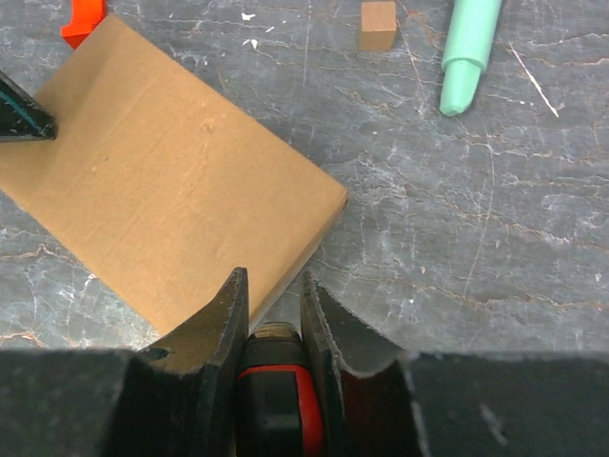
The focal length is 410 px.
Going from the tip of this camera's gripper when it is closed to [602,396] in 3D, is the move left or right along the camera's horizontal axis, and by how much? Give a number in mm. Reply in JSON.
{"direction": "right", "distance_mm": 34}

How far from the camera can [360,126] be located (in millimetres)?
321

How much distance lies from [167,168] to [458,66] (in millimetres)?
220

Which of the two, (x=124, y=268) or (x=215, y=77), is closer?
(x=124, y=268)

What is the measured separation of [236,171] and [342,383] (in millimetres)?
163

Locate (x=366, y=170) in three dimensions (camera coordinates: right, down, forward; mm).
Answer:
(47, -44, 315)

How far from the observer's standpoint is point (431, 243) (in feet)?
1.007

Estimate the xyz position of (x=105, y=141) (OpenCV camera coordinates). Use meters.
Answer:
(-0.109, -0.048, 0.218)

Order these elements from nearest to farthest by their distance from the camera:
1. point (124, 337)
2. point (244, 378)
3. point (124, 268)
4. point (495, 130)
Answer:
point (244, 378) → point (124, 268) → point (124, 337) → point (495, 130)

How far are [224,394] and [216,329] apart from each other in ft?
0.046

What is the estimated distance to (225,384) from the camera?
8.2 centimetres

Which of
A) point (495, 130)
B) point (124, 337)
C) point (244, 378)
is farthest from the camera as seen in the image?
point (495, 130)

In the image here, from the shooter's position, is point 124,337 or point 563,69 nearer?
point 124,337

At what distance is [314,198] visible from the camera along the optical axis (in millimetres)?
211

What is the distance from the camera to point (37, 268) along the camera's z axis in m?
0.304

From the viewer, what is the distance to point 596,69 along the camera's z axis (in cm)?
32.8

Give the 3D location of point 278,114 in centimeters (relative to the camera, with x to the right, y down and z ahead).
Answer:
(-2.1, -8.9, 32.2)

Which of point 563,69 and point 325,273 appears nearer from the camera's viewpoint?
point 325,273

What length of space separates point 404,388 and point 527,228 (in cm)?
31.0

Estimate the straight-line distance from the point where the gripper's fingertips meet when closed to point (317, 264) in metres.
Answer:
0.157

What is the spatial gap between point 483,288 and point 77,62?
30.2 centimetres

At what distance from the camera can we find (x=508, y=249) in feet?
1.006

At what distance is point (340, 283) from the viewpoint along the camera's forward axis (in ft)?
0.992

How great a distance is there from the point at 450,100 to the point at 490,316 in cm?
15.8

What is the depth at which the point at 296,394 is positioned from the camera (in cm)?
8.7

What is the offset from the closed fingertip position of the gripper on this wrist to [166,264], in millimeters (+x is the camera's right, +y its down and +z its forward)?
(-60, 1, 57)

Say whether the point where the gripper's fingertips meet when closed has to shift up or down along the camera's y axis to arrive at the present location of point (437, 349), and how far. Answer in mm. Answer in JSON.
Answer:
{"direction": "down", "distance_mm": 69}
